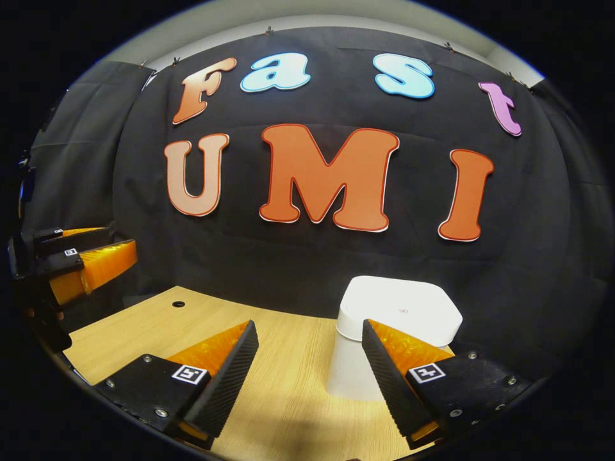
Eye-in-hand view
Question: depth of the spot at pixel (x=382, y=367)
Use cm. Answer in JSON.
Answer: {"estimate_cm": 8.4}

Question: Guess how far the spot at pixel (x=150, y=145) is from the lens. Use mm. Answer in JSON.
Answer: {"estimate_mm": 507}

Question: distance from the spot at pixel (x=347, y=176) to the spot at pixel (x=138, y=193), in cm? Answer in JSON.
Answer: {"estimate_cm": 70.8}

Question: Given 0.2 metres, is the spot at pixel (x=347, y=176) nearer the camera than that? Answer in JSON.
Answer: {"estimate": false}

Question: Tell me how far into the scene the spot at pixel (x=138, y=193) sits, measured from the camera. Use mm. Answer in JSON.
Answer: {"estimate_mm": 542}

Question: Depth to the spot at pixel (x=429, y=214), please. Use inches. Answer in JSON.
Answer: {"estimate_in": 17.2}

